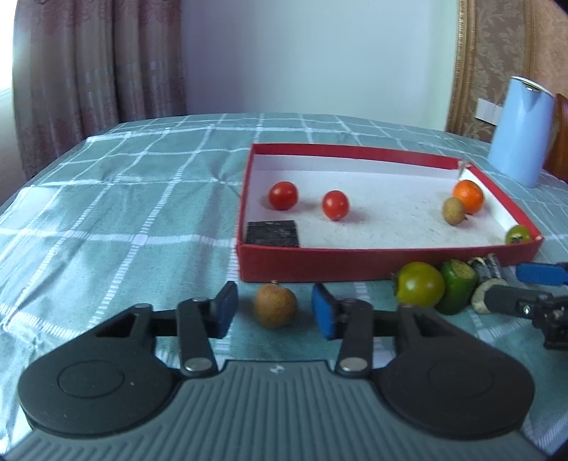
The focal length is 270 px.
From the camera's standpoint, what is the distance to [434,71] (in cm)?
84.7

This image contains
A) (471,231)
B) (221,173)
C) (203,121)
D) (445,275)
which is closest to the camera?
(445,275)

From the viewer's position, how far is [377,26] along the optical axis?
0.812 metres

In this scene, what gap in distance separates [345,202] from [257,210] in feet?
0.271

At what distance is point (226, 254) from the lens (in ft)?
0.667

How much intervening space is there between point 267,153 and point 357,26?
97.0 cm

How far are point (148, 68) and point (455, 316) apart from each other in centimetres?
129.5

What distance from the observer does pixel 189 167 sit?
13.11 inches

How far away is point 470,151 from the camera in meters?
0.501

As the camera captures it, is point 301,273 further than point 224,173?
No

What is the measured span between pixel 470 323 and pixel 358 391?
0.161 meters

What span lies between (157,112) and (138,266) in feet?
3.709

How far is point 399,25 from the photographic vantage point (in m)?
0.779

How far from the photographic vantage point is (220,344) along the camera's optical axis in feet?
0.457

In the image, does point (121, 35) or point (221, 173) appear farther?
point (121, 35)

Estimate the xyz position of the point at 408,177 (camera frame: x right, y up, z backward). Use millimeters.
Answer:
(182, 66, -330)

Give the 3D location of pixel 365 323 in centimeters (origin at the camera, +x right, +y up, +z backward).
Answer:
(3.0, -3.3, -8.2)

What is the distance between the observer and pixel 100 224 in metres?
0.227

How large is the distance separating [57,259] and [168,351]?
15.7 centimetres

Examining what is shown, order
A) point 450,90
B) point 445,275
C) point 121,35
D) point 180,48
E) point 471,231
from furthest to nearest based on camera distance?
point 180,48 → point 450,90 → point 121,35 → point 471,231 → point 445,275

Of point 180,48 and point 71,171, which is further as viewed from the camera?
point 180,48

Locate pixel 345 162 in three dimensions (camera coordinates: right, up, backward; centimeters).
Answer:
(8.7, 7.9, -32.4)

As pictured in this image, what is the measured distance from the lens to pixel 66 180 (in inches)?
12.23
